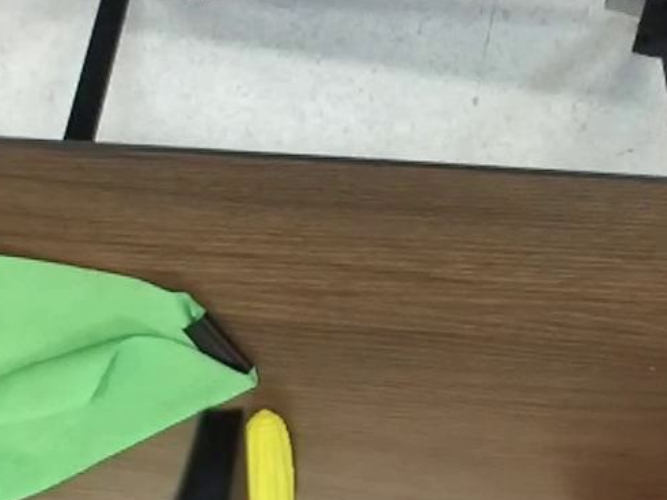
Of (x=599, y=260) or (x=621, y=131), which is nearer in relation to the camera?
(x=599, y=260)

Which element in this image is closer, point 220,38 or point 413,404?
point 413,404

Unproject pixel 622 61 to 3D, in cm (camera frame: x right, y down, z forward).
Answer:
(36.1, -23.3, 126.1)

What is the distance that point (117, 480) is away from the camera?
2.271 ft

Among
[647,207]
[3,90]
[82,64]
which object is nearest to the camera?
[647,207]

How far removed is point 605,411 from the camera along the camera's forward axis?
25.34 inches

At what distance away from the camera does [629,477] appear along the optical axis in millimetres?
657

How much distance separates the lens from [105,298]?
0.643 m

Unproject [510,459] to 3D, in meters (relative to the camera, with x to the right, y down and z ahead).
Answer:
(0.119, 0.142, 0.659)

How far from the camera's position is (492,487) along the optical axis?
0.666 metres

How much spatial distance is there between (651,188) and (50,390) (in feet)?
1.331

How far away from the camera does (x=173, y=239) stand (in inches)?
24.82

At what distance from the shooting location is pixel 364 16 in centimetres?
126.3

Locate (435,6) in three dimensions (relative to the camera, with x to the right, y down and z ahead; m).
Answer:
(0.126, -0.297, 1.253)

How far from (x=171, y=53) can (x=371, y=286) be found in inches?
29.66

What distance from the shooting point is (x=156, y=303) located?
63.9cm

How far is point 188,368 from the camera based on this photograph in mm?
648

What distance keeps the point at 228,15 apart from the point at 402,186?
73.0 cm

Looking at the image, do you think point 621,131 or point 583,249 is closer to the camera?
point 583,249

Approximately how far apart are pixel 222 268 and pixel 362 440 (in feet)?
0.492

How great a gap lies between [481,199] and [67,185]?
256mm

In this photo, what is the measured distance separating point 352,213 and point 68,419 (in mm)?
240

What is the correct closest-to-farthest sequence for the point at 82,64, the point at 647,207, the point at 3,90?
the point at 647,207 → the point at 82,64 → the point at 3,90
